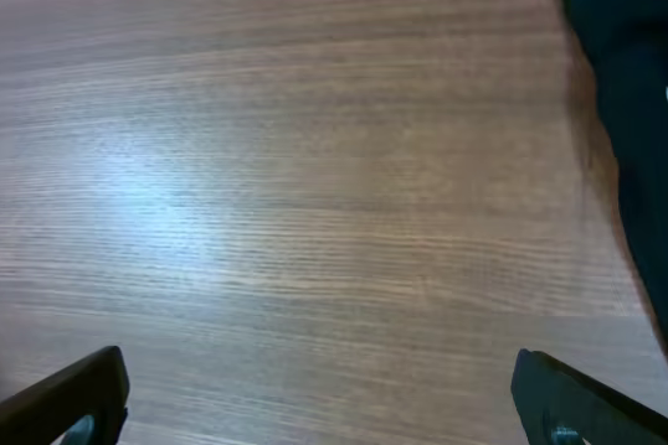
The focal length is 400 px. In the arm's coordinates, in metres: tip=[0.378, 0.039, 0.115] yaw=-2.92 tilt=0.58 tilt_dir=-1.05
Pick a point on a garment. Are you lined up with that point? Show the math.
Garment: at (653, 40)
Spot straight below the gripper: (374, 312)
Error right in the image ≈ 0.133 m
Error up in the image ≈ 0.130 m
Image right, in the arm's axes = (cos(yaw), sin(yaw)) = (cos(-2.92), sin(-2.92)) = (-0.976, -0.220)
Image up, in the arm's axes = (-sin(yaw), cos(yaw)) = (0.220, -0.976)
Move = error right · image right + error up · image up = 0.133 · (-0.976, -0.220) + 0.130 · (0.220, -0.976) = (-0.101, -0.156) m
Goal = tip + move = (0.378, 0.039) + (-0.101, -0.156) = (0.277, -0.117) m
Length of the move = √((-0.101)² + (-0.156)²) = 0.186 m
Lined up (within 0.02 m)? 0.186 ≥ 0.02, so no
